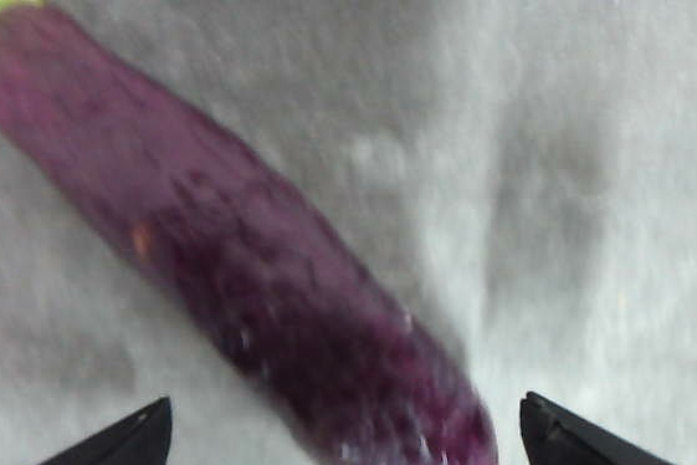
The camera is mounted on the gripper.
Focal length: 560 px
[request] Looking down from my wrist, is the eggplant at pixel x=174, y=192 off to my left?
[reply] Yes
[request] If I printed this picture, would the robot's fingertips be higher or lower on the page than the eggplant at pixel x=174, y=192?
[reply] Lower
